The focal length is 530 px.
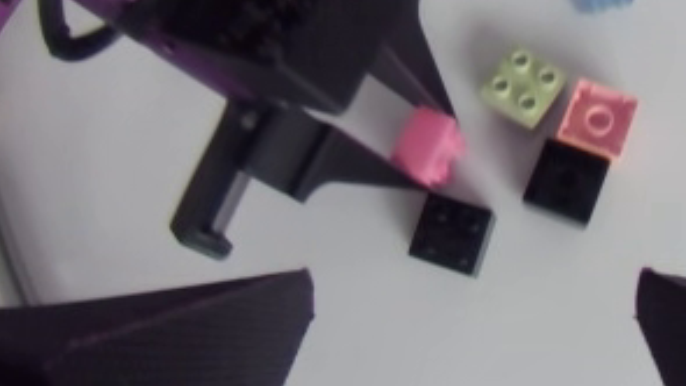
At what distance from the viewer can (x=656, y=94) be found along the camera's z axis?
0.228 meters

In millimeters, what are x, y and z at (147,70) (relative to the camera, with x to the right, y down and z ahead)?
(-147, -84, 364)

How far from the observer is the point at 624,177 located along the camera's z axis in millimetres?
228

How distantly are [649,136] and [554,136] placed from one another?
0.049 metres

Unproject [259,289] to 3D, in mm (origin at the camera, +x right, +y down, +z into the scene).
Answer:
(-15, 16, 89)

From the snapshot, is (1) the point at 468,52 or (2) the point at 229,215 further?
(1) the point at 468,52

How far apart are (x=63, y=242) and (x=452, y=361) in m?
0.294

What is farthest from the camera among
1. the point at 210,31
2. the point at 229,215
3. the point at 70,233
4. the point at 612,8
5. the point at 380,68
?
the point at 70,233

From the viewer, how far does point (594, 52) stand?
0.806 ft

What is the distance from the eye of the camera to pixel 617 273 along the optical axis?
220 millimetres

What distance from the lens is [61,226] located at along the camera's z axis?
0.367 meters

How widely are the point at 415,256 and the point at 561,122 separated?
9.9 centimetres

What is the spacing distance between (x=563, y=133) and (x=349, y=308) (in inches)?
5.37

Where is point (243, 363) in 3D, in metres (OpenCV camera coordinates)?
(-0.017, 0.028, 0.083)

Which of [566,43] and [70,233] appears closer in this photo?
[566,43]

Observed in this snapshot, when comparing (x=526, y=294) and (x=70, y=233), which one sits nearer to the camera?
(x=526, y=294)

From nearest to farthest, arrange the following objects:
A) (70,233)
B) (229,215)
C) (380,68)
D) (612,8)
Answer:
(229,215)
(380,68)
(612,8)
(70,233)

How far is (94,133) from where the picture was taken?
0.373m

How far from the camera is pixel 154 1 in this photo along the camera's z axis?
6.19 inches

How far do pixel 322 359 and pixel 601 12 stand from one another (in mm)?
236

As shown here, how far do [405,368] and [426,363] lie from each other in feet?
0.036

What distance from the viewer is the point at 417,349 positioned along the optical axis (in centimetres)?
24.9

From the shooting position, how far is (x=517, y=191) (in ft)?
0.810
